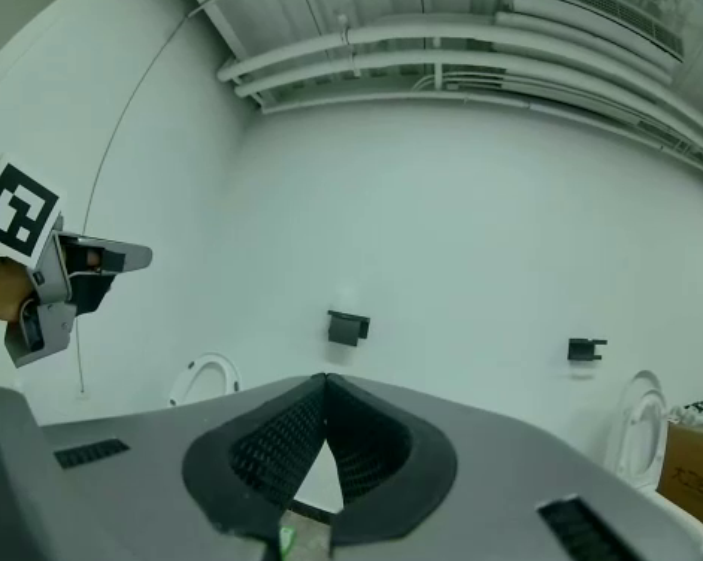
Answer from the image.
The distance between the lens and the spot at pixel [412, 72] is 49.2 in.
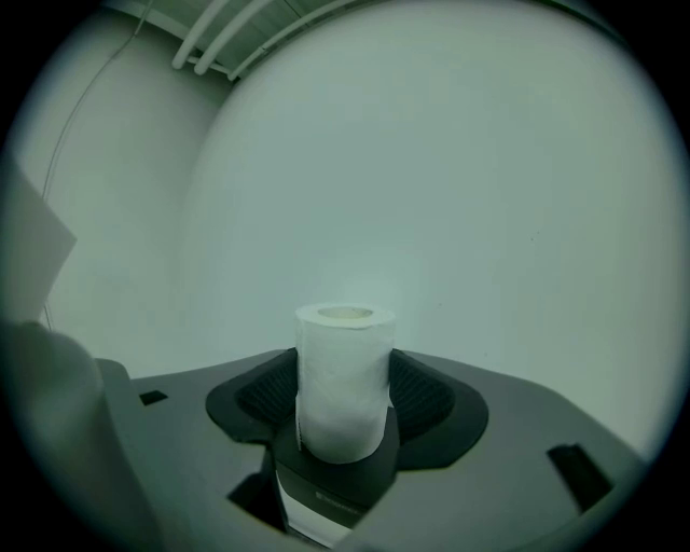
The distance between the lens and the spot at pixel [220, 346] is 9.9 in.
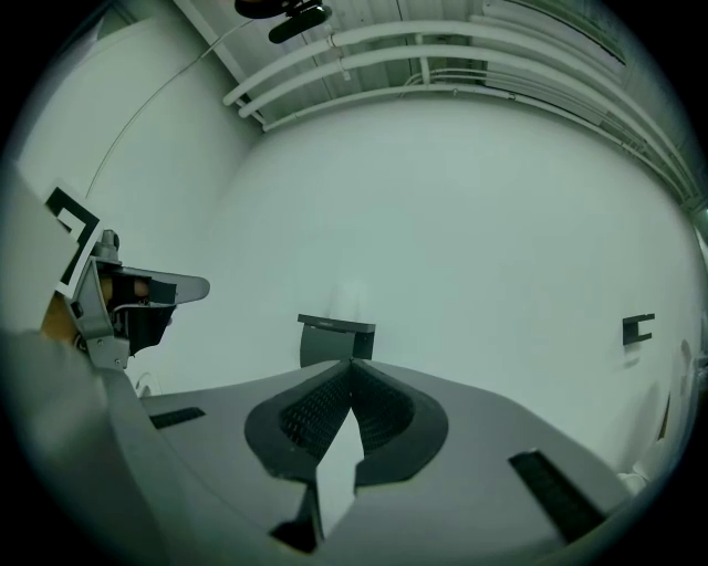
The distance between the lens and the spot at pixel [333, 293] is 19.1 in.
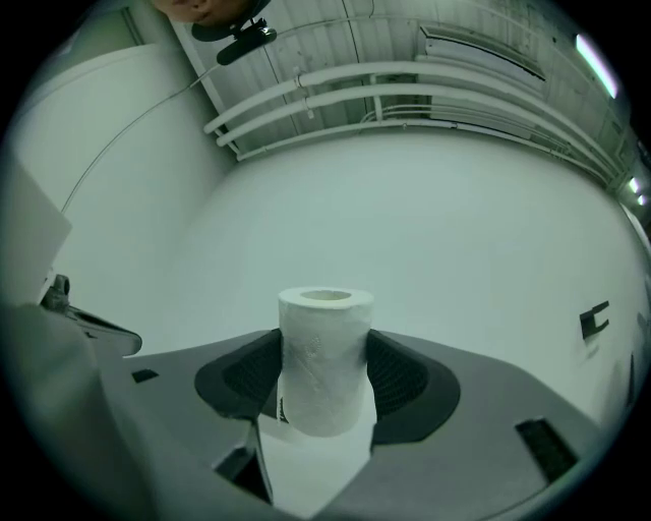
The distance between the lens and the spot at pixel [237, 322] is 17.1 in.
